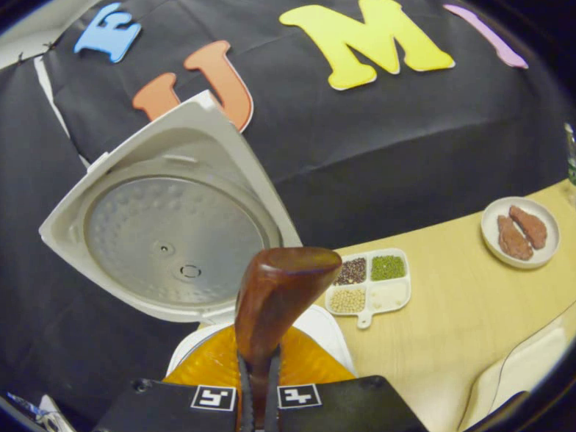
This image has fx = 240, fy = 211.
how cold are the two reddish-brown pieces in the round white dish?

Can't tell their temperature from a photo.

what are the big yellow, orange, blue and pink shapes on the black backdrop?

Letters

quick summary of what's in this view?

A gripper holds a brown wooden utensil near an open-lidded cooker, with a divided tray of beans or grains and a bowl of meat-like pieces on a light wood table, and colorful letters on a black backdrop.

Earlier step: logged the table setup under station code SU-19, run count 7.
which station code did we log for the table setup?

SU-19

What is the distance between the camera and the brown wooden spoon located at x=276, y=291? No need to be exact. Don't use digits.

Seven centimetres.

